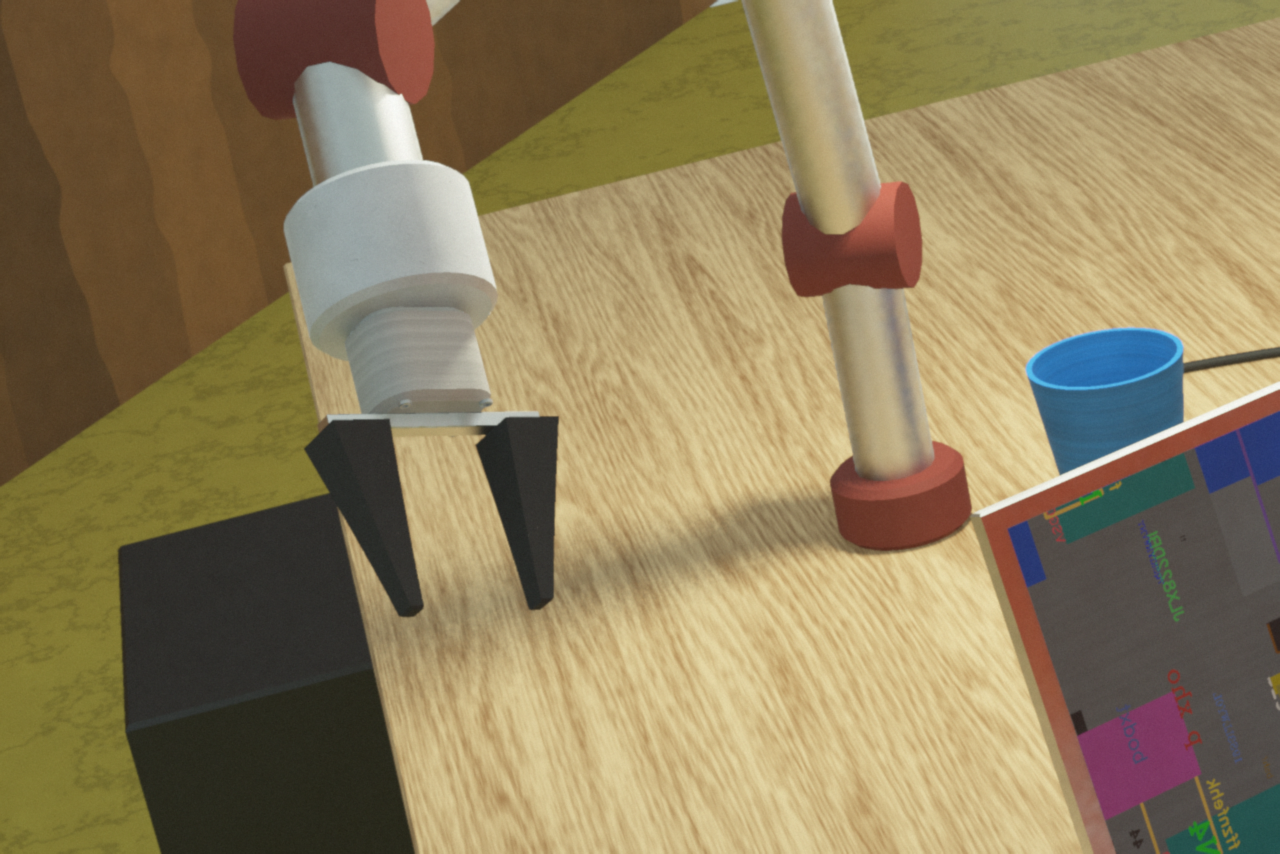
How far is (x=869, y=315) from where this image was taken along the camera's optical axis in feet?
5.332

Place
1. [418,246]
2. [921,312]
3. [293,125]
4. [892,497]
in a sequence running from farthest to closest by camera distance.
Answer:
[293,125] → [921,312] → [892,497] → [418,246]

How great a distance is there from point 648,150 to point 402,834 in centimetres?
290.8

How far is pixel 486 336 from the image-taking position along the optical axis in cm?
211.0

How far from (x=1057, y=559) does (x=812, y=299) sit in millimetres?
868

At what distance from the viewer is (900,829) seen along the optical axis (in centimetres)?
139.0

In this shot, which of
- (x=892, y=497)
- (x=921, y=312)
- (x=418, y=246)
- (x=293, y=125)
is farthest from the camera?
(x=293, y=125)

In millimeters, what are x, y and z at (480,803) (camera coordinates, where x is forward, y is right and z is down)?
(1493, -74, 176)

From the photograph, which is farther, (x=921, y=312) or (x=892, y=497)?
(x=921, y=312)

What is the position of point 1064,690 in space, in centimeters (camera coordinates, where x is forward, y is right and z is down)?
(118.9, 15.8, 9.8)

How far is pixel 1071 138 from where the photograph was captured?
2.248 meters

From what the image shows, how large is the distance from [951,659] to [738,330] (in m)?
0.526

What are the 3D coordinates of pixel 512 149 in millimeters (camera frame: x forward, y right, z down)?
(5409, -216, -469)

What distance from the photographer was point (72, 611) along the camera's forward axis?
12.804 ft

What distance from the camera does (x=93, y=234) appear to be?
178.36 inches

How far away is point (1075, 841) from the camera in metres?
1.350

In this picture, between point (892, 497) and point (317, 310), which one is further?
point (892, 497)

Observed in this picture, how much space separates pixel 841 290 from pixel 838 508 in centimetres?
12.2

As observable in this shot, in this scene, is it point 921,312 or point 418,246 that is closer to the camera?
point 418,246

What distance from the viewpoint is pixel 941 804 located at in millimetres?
1403

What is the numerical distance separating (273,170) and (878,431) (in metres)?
3.334

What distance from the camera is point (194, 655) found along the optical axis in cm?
246.9
